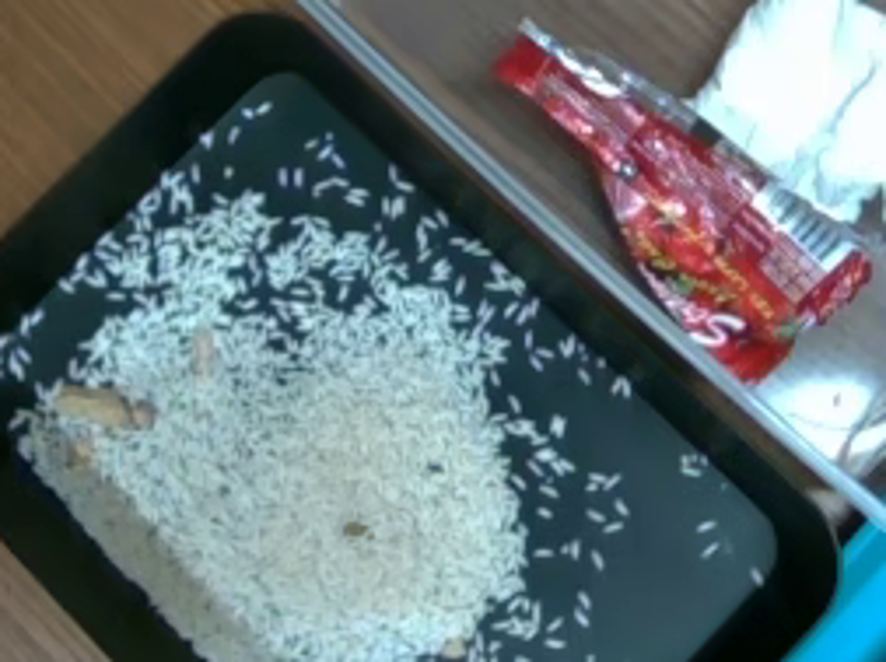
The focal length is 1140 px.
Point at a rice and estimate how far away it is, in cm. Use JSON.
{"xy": [299, 509], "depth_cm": 39.6}
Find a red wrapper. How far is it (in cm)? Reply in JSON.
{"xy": [751, 264], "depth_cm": 36.3}
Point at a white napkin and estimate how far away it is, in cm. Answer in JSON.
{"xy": [828, 96], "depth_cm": 37.2}
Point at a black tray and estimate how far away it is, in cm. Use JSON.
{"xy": [705, 653], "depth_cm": 38.1}
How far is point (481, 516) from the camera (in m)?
0.392
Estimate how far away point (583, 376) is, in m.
0.397
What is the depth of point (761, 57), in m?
0.377
